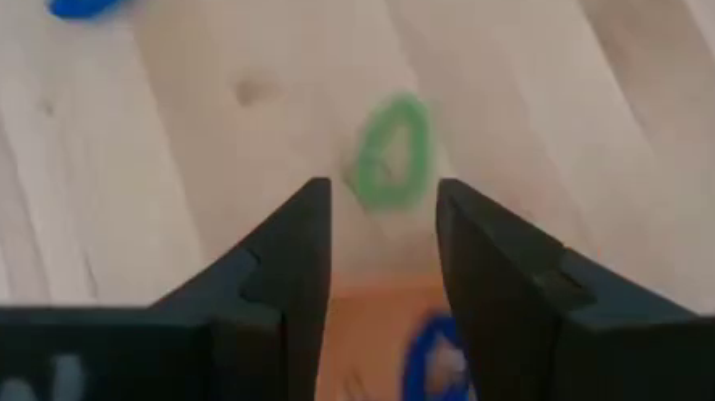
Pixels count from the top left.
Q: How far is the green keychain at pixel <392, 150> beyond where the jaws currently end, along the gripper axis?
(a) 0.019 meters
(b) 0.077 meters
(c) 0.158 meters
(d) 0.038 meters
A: (c) 0.158 meters
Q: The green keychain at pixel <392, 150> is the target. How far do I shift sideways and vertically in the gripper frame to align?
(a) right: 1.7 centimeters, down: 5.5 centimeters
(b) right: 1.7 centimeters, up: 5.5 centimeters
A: (a) right: 1.7 centimeters, down: 5.5 centimeters
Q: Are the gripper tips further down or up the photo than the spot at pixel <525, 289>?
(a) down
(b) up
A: (b) up
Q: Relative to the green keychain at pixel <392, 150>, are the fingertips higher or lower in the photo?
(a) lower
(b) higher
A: (a) lower
